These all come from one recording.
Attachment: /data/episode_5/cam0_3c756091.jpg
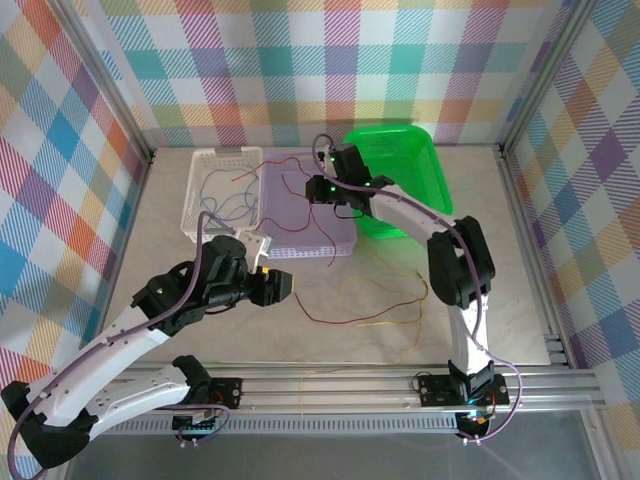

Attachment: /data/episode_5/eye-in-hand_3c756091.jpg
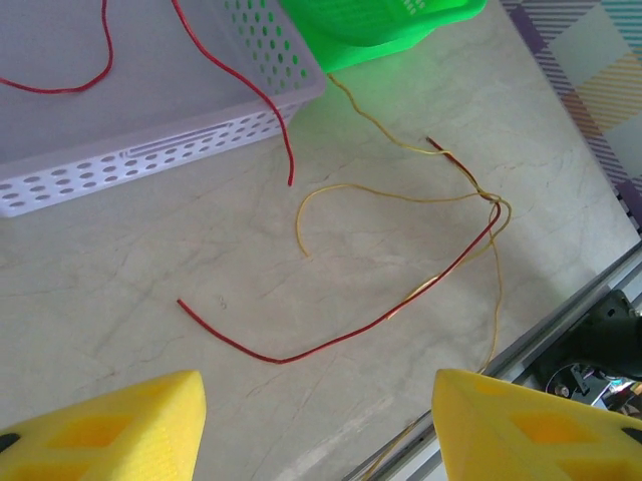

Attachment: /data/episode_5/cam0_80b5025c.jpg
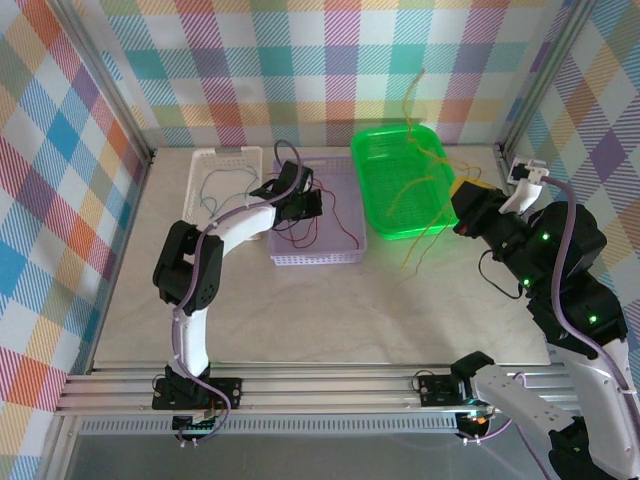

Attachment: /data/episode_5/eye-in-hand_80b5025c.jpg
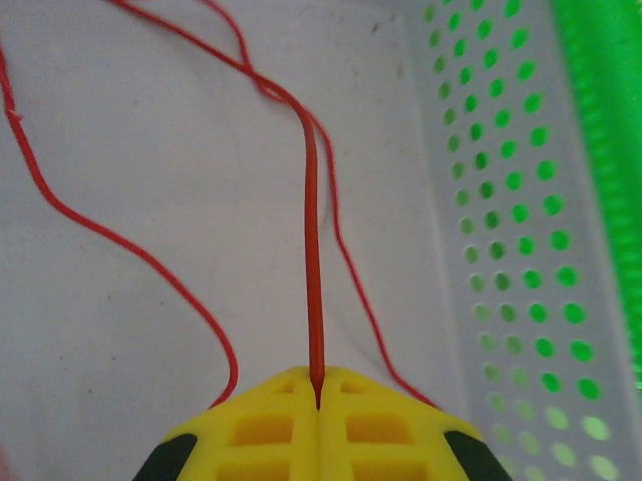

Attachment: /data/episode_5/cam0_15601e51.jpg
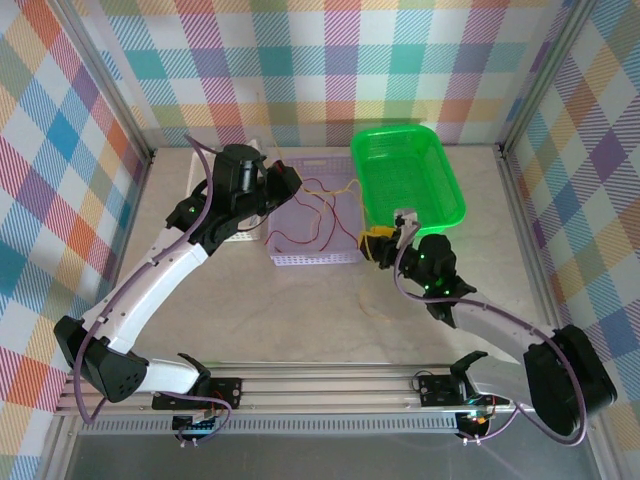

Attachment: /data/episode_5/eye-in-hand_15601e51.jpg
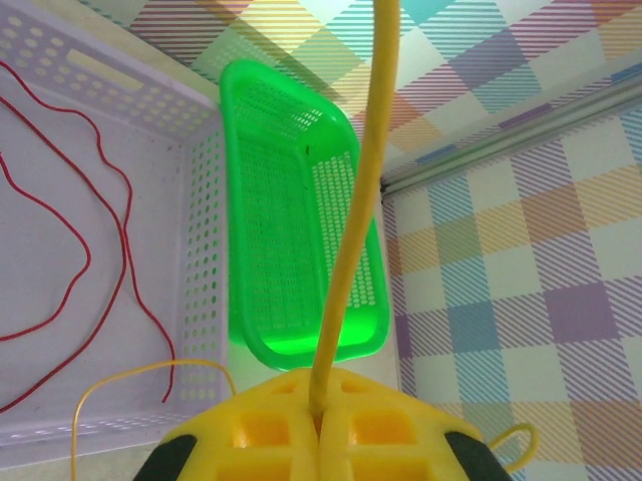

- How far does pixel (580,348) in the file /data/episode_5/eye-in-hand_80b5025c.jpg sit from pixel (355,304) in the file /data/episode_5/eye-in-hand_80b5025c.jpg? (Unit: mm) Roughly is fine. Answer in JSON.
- {"estimate_mm": 93}
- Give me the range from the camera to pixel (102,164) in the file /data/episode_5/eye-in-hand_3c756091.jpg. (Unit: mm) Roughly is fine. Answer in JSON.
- {"estimate_mm": 258}
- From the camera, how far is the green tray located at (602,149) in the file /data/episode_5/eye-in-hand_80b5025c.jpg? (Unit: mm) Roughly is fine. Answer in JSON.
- {"estimate_mm": 143}
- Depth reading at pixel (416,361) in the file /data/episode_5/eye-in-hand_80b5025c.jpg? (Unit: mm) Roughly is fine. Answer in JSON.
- {"estimate_mm": 198}
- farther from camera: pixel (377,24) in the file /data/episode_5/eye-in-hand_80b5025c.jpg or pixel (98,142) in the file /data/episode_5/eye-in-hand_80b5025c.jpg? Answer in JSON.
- {"estimate": "pixel (377,24) in the file /data/episode_5/eye-in-hand_80b5025c.jpg"}
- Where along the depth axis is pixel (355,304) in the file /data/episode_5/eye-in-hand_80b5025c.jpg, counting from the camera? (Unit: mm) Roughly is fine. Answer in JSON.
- {"estimate_mm": 190}
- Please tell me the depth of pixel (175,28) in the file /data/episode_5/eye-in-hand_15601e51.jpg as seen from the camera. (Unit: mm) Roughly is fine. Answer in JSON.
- {"estimate_mm": 499}
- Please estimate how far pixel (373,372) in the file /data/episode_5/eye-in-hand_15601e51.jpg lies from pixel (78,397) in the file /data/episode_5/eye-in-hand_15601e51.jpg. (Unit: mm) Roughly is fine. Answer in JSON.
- {"estimate_mm": 455}
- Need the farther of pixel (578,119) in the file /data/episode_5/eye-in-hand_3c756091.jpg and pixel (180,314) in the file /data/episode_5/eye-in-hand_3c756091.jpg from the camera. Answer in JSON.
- {"estimate": "pixel (578,119) in the file /data/episode_5/eye-in-hand_3c756091.jpg"}
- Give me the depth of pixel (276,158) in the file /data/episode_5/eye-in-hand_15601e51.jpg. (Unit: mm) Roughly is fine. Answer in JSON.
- {"estimate_mm": 615}
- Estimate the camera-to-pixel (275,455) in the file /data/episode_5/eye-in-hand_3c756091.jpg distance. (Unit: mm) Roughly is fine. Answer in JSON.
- {"estimate_mm": 292}
